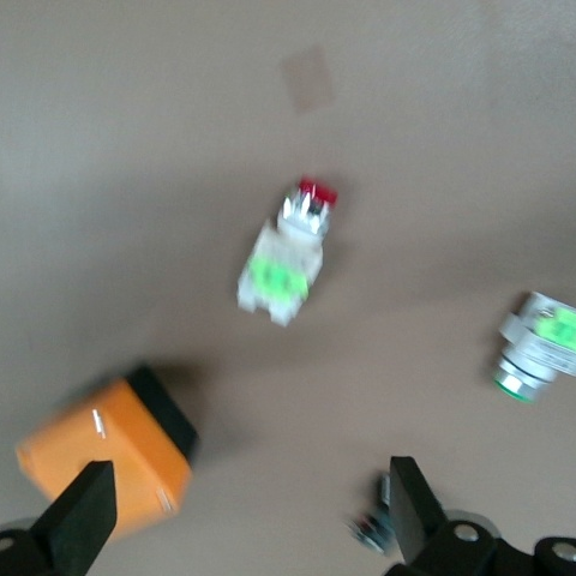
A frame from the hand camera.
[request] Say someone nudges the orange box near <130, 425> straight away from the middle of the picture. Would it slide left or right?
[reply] left
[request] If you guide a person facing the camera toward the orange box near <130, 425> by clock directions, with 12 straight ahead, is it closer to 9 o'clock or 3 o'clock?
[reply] 3 o'clock
